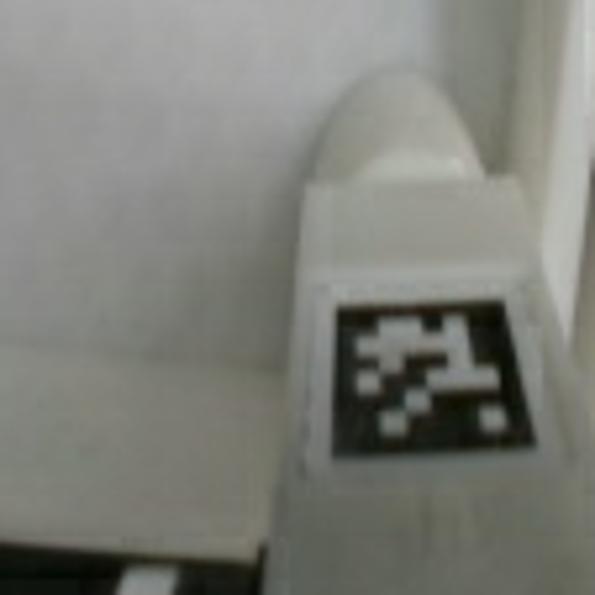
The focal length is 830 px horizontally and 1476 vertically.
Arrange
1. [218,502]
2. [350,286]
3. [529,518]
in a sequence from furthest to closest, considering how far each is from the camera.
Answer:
[218,502]
[350,286]
[529,518]

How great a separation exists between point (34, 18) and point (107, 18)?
12mm

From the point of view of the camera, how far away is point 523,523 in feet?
0.23

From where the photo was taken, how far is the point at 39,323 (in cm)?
15.7

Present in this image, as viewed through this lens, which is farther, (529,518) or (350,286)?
(350,286)

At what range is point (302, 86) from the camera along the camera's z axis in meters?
0.15

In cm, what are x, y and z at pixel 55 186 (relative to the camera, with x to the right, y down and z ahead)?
(-4.2, -1.1, 15.1)

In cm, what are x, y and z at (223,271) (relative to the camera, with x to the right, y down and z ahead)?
(-1.3, -0.3, 15.5)

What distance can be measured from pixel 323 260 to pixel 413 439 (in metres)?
0.02

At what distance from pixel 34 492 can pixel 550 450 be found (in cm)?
9.2

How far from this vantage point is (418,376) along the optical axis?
0.271 feet

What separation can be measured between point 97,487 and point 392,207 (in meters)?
0.06

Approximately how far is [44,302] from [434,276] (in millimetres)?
88

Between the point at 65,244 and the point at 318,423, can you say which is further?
the point at 65,244

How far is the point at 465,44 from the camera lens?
144mm

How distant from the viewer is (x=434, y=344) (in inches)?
3.36

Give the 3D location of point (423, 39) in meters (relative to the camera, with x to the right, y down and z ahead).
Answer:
(0.022, -0.026, 0.144)

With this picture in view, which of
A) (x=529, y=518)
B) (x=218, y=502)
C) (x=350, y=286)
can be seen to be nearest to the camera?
(x=529, y=518)

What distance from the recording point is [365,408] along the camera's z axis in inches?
3.17

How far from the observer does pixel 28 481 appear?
0.461 ft

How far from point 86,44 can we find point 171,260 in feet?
0.09

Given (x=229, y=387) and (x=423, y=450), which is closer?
(x=423, y=450)

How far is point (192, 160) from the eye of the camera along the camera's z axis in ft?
0.49
